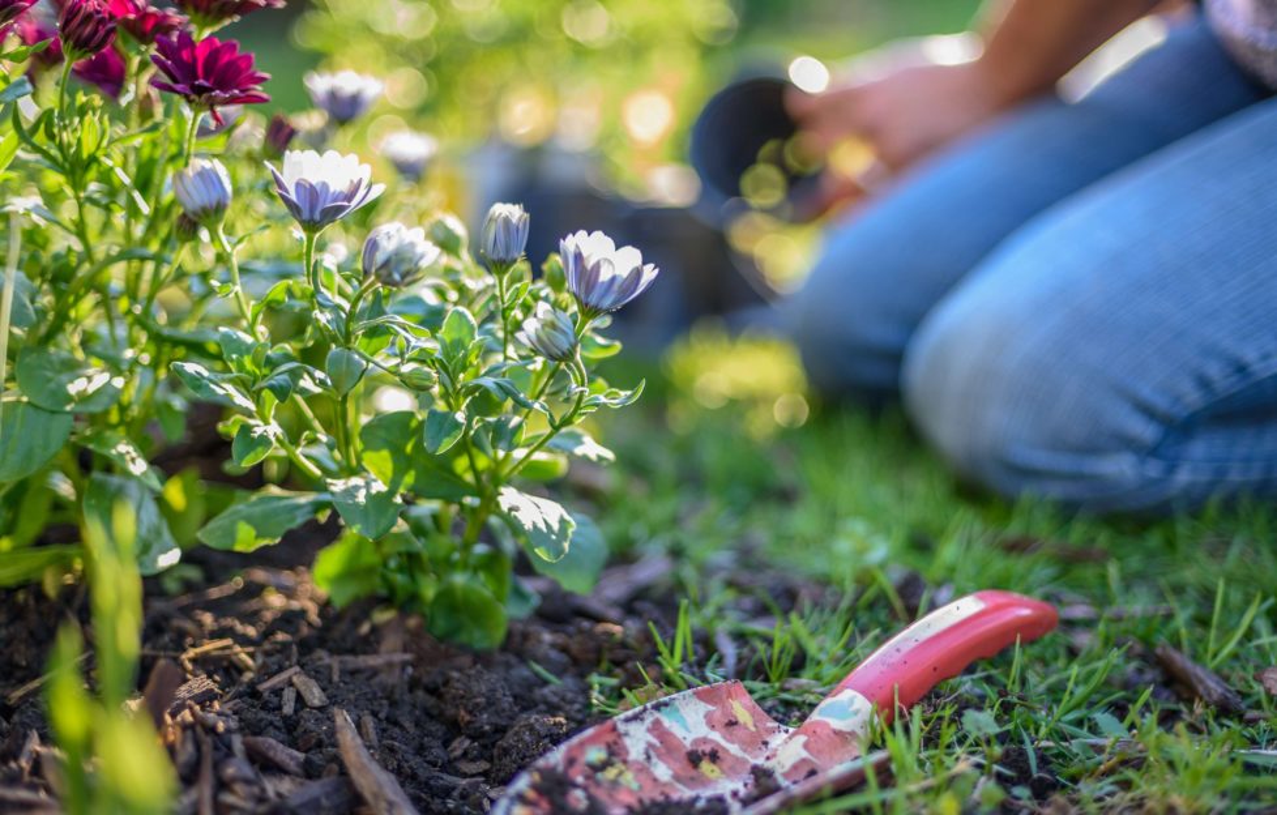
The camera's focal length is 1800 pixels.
measured depth of the green leaf at pixel (261, 520) = 0.815 metres
the bark mulch piece at pixel (1199, 681) depth value = 0.856 metres
camera depth of the spot at pixel (959, 384) = 1.149 metres
